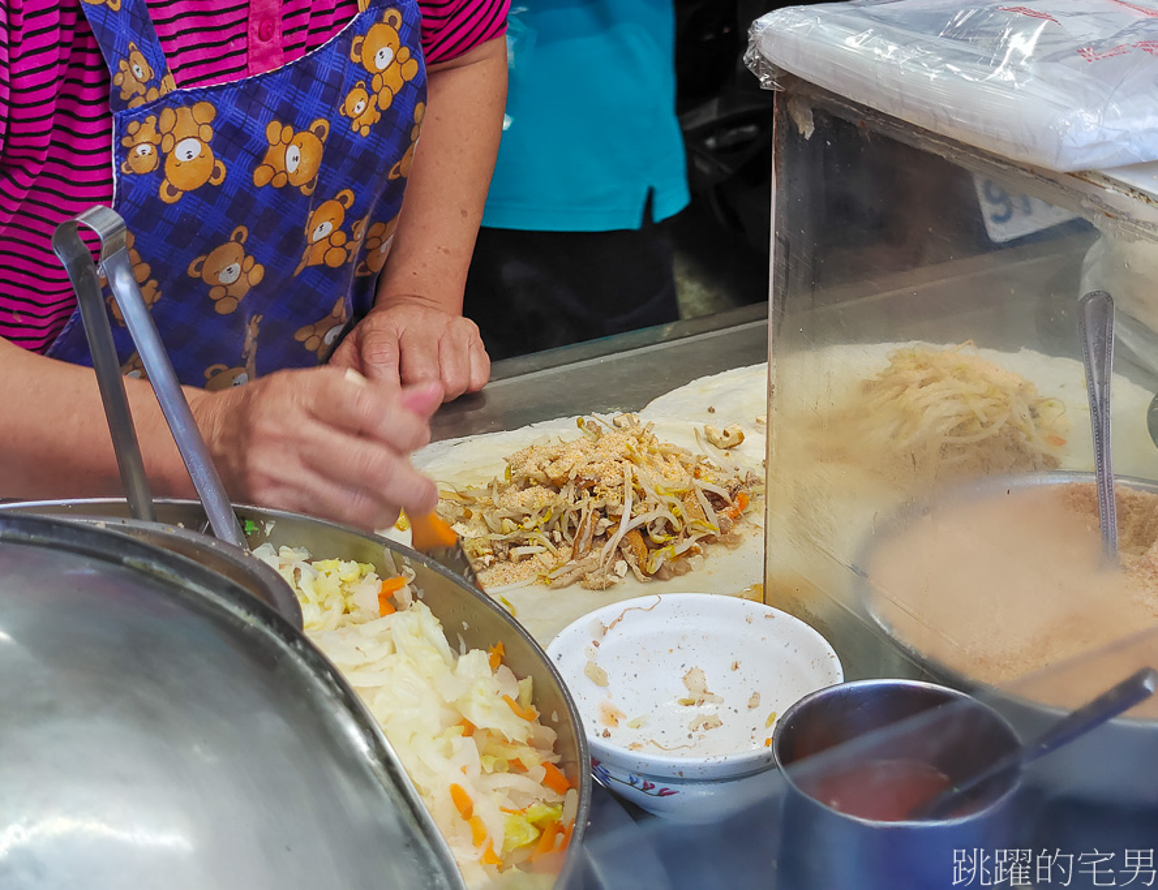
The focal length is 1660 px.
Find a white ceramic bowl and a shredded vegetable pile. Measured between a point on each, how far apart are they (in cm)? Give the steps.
White ceramic bowl: at (659, 695), depth ≈ 87.1 cm
Shredded vegetable pile: at (597, 508), depth ≈ 106.9 cm
Difference in the image plane ≈ 9.5 cm
Depth difference = 106.9 − 87.1 = 19.8 cm
Straight-line distance = √(difference in the image plane² + depth difference²) = √(9.5² + 19.8²) = 22.0 cm
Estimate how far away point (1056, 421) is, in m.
0.74
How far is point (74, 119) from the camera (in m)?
0.97
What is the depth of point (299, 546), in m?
0.81
